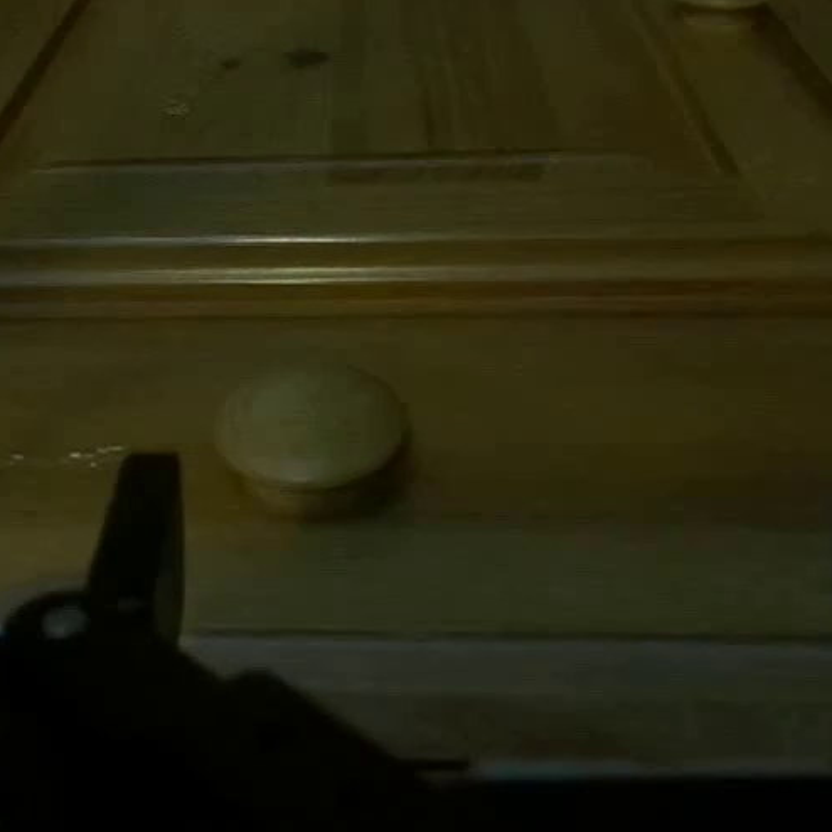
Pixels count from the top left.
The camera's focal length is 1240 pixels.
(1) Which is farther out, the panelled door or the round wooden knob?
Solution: The panelled door
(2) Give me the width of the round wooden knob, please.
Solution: 4.6 centimeters
